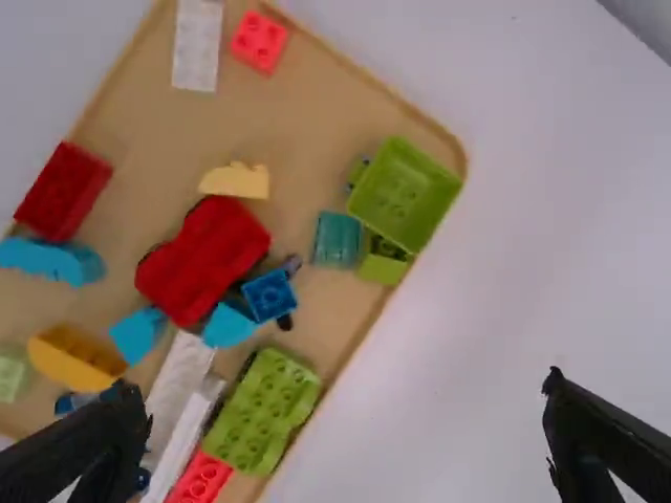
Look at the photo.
Question: How much jaw opening does the pale yellow block near x=236, y=180 require? Use mm. Leave out the unit.
Answer: 26

Question: Find the distance between the orange-yellow block near x=76, y=358 and the camera. Use mm. Leave out the unit.
Answer: 283

Question: Q: distance between the orange-yellow block near x=76, y=358 and the pale yellow block near x=236, y=180? Use mm. Leave out the unit.
Answer: 168

Question: How long is the pale yellow block near x=236, y=180 physically? Use mm. Leave out the unit.
Answer: 46

